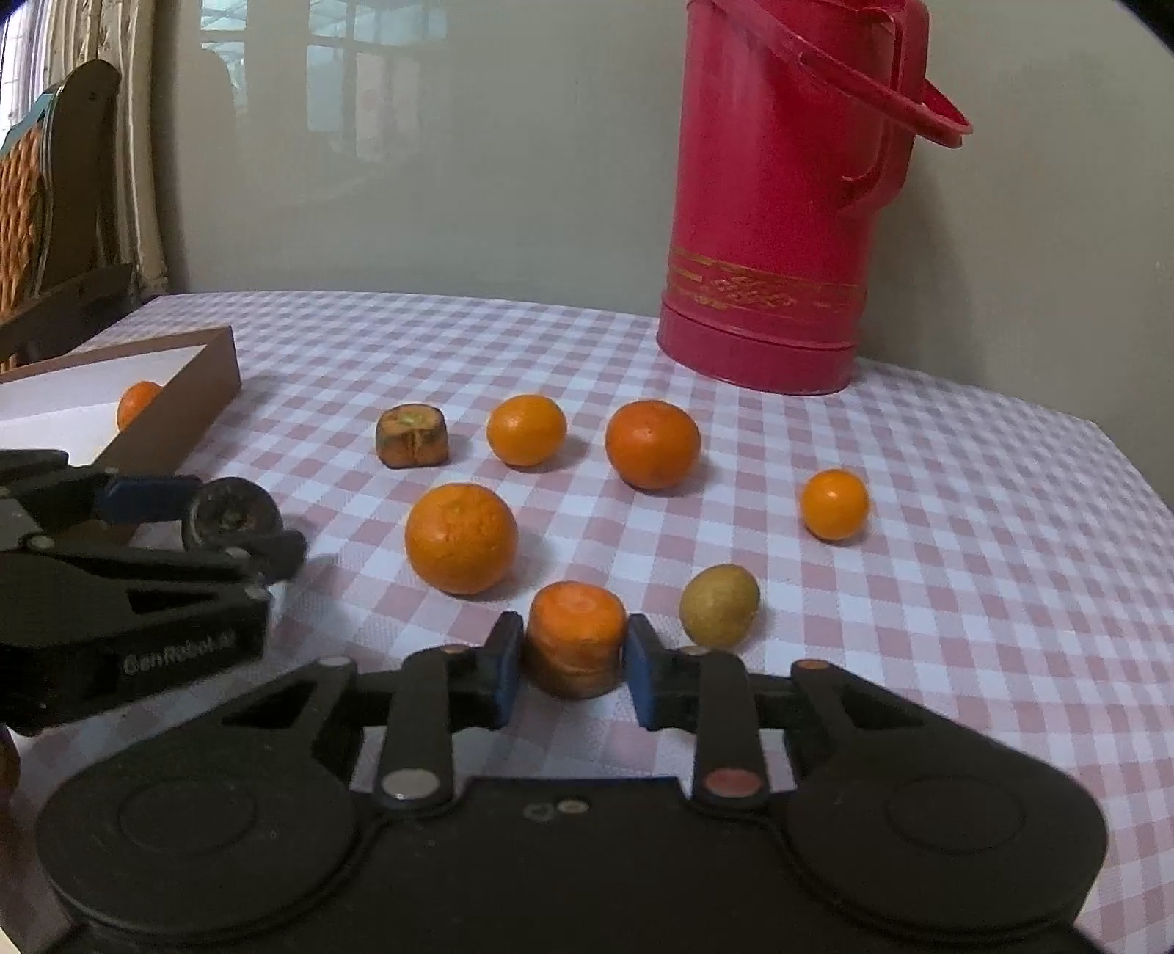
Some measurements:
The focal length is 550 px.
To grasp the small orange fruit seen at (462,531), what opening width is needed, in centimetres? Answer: 3.7 cm
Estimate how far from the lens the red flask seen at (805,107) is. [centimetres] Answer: 23.0 cm
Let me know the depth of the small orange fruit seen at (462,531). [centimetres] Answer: 16.9 cm
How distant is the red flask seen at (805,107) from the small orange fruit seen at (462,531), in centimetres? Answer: 29.1 cm
